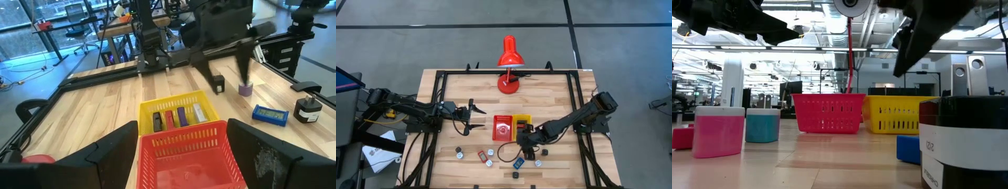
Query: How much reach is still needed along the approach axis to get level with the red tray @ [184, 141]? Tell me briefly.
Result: About 16.5 cm, forward only.
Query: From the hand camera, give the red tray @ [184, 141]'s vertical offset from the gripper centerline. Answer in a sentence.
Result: It's 12.8 cm down.
